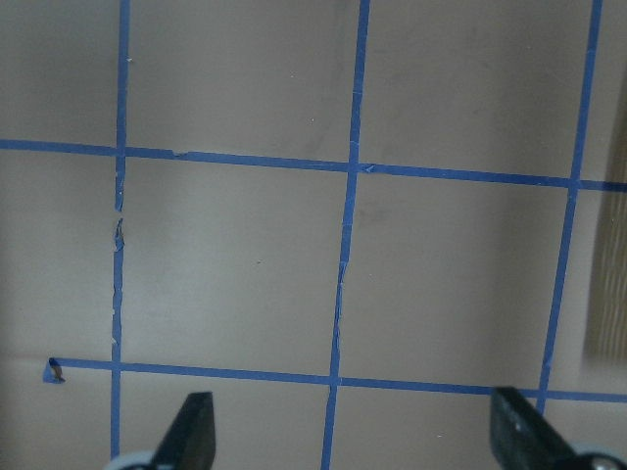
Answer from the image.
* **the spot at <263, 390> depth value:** 51.3 cm
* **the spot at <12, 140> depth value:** 47.4 cm
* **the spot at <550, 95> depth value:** 47.0 cm
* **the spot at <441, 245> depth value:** 49.1 cm
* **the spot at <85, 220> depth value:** 48.6 cm
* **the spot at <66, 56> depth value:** 46.3 cm
